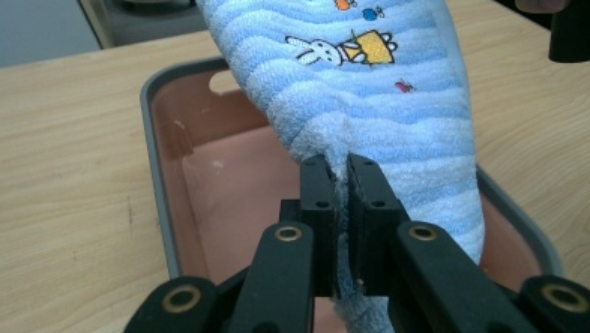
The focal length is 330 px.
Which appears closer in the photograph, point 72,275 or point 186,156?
point 72,275

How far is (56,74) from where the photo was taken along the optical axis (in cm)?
40.4

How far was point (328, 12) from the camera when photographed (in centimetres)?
16.5

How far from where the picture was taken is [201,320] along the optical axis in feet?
0.166

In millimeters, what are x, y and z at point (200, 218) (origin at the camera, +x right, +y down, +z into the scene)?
(-79, 43, 274)

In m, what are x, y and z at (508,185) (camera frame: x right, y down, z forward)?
(0.207, 0.018, 0.309)

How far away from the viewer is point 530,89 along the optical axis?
0.407m

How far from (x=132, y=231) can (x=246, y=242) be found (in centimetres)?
9.5

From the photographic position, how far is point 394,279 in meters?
0.075

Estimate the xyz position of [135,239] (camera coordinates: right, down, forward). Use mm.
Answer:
(-129, 59, 265)

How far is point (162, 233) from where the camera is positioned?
173 millimetres

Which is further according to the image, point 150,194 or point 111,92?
point 111,92

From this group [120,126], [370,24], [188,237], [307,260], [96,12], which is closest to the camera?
[307,260]

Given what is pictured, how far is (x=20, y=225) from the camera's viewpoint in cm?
27.1

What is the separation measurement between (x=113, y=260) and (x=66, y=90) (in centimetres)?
24.3

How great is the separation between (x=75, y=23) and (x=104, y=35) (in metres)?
0.100

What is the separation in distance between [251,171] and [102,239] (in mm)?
134

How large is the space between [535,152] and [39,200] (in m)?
0.483

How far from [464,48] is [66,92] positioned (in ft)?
1.736

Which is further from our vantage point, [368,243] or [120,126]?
[120,126]

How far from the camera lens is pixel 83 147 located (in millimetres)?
327

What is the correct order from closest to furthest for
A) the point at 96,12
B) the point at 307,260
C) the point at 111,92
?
1. the point at 307,260
2. the point at 111,92
3. the point at 96,12

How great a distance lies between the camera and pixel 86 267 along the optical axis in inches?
9.83
